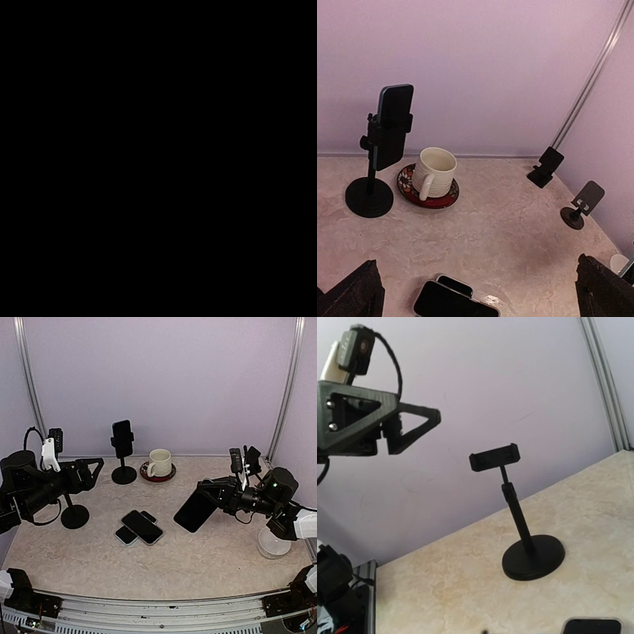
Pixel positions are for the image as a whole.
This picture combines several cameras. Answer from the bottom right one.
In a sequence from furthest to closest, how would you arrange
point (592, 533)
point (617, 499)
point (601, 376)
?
point (601, 376)
point (617, 499)
point (592, 533)

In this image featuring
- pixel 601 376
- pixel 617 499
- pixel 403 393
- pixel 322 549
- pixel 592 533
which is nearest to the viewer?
pixel 322 549

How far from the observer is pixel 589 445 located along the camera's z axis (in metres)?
0.897

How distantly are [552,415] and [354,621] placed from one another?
660mm

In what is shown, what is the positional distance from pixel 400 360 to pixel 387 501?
1.068ft

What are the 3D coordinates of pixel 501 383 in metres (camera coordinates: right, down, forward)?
(0.062, -0.219, 0.793)

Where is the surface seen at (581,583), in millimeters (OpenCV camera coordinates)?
(160, 163, 483)

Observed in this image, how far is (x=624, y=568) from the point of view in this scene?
0.478 m

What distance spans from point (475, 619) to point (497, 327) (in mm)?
632

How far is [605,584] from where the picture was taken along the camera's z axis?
0.462m

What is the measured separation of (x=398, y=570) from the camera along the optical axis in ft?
2.362

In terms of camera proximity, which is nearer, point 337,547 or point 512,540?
point 512,540

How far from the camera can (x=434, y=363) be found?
741 millimetres

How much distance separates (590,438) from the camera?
35.14 inches

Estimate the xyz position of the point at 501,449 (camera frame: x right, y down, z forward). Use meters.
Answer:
(0.038, -0.038, 0.496)

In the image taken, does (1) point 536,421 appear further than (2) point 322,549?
Yes

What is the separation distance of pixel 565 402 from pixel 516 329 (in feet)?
0.731

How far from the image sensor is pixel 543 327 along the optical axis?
789 millimetres

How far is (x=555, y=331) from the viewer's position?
799mm

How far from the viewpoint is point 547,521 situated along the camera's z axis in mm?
685

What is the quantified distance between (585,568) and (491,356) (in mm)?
519

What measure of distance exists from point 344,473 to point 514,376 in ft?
1.527
